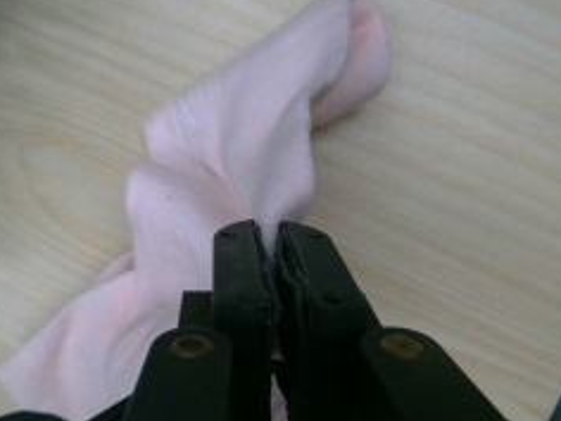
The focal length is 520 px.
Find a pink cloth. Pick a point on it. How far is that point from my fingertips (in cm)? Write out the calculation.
Where the fingertips would meet: at (263, 262), depth ≈ 11.2 cm
Pink cloth: at (224, 174), depth ≈ 16.8 cm
Forward = object depth - fingertip depth = 16.8 - 11.2 = 5.6 cm
Right of the fingertips ≈ -0.8 cm
Down from the fingertips ≈ -2.5 cm
Straight-line distance = √(forward² + right² + down²) = √(5.6² + (-0.8)² + (-2.5)²) = 6.2 cm
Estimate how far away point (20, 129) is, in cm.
18.9
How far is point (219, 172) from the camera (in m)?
0.169
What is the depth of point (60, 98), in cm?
18.8
